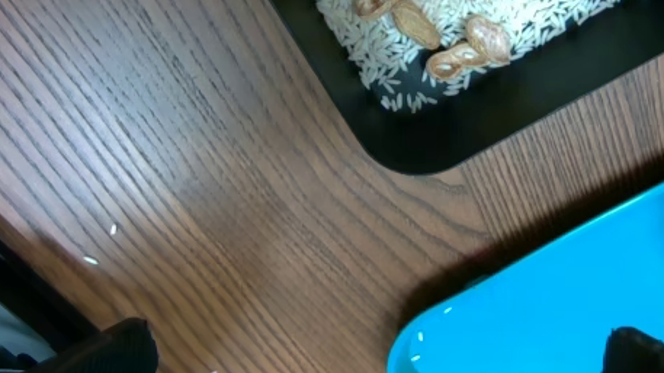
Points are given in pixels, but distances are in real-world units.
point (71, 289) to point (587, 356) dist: 28.4 centimeters
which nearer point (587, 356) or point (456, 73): point (456, 73)
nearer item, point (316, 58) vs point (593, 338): point (316, 58)
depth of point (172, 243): 23.1 centimeters
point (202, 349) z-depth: 26.2 centimeters
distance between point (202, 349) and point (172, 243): 6.9 centimeters
